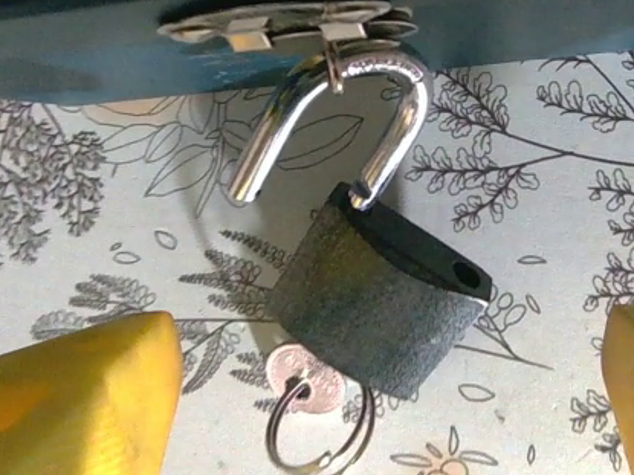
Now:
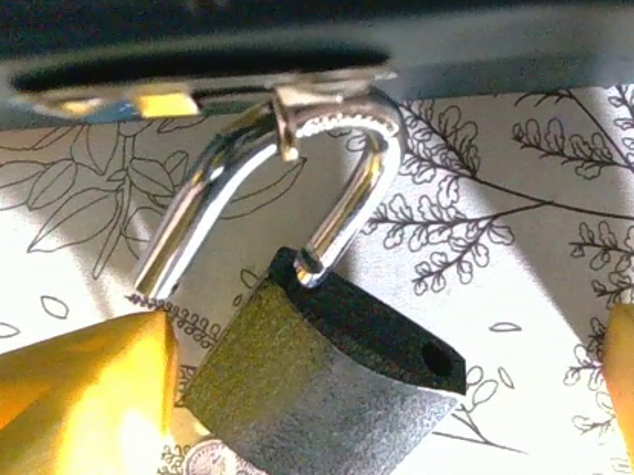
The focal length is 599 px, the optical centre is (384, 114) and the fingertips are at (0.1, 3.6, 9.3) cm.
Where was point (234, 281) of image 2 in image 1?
[305, 219]
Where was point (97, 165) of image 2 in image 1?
[197, 126]
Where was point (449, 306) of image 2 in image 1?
[483, 241]
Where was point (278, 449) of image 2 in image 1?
[339, 345]
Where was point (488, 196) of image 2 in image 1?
[516, 147]
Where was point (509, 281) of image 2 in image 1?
[535, 220]
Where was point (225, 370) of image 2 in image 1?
[297, 279]
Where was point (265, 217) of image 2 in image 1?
[330, 166]
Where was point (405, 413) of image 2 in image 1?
[439, 315]
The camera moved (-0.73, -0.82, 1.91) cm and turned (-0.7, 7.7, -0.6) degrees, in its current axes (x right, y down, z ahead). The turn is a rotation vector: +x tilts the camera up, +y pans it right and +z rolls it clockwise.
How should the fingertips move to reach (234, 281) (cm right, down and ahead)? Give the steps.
Same point in image 1: (305, 219)
Lens distortion: small
Without the rotation = (305, 219) rotated by (0.7, -7.7, 0.6) degrees = (220, 213)
Disparity in y = 213 − 281 = -68 px
Pixels from centre = 213 − 114 = 99 px
Depth = (focal length × move down − pixels from centre × move ahead) / disparity = (599 × (-0.82) − 99 × 1.91) / (-68) = (-491.18 − 189.09) / (-68) = -680.27 / (-68) = 10.0 cm
Right of the camera = (x − centre x) × depth / focal length = (234 − 384) × 10.0 / 599 = -2.5 cm
Down from the camera = (y − centre y) × depth / focal length = (281 − 114) × 10.0 / 599 = 2.8 cm
Offset = (right, down, depth) − fingertips = (-2.5, 2.8, 10.0) − (0.1, 3.6, 9.3) = (-2.6, -0.8, 0.7) cm
Between the fingers? maybe
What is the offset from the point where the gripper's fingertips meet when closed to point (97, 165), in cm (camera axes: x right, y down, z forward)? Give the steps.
Same point in image 1: (197, 126)
Lens distortion: small
Without the rotation = (197, 126) rotated by (0.7, -7.7, 0.6) degrees = (104, 117)
Disparity in y = 117 − 165 = -48 px
Pixels from centre = 117 − 114 = 3 px
Depth = (focal length × move down − pixels from centre × move ahead) / disparity = (599 × (-0.82) − 3 × 1.91) / (-48) = (-491.18 − 5.73) / (-48) = -496.91 / (-48) = 10.4 cm
Right of the camera = (x − centre x) × depth / focal length = (97 − 384) × 10.4 / 599 = -5.0 cm
Down from the camera = (y − centre y) × depth / focal length = (165 − 114) × 10.4 / 599 = 0.9 cm
Offset = (right, down, depth) − fingertips = (-5.0, 0.9, 10.4) − (0.1, 3.6, 9.3) = (-5.1, -2.7, 1.1) cm
Between the fingers? no
